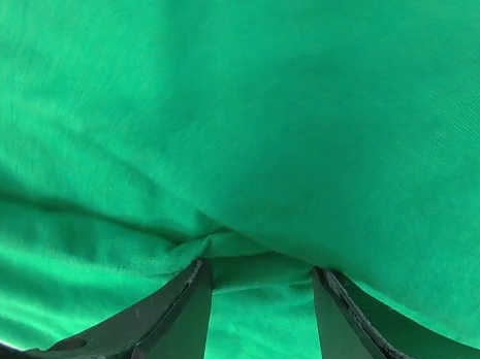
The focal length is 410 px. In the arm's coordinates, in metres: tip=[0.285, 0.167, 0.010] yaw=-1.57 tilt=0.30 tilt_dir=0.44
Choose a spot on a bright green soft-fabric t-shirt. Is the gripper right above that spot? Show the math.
Bright green soft-fabric t-shirt: pixel (376, 124)
Spot straight below the gripper: (260, 269)
Gap right in the image ≈ 0.033 m
Gap up in the image ≈ 0.057 m
Image right, in the arm's axes = (cos(yaw), sin(yaw)) = (cos(-1.57), sin(-1.57)) = (0.001, -1.000)
Image up, in the arm's axes = (-sin(yaw), cos(yaw)) = (1.000, 0.001)
Move = gap right · image right + gap up · image up = 0.033 · (0.001, -1.000) + 0.057 · (1.000, 0.001) = (0.057, -0.033) m
Target = tip + move = (0.285, 0.167) + (0.057, -0.033) = (0.342, 0.134) m
Distance to move = √(0.057² + (-0.033)²) = 0.066 m
Lined up (within 0.02 m)? 0.066 ≥ 0.02, so no
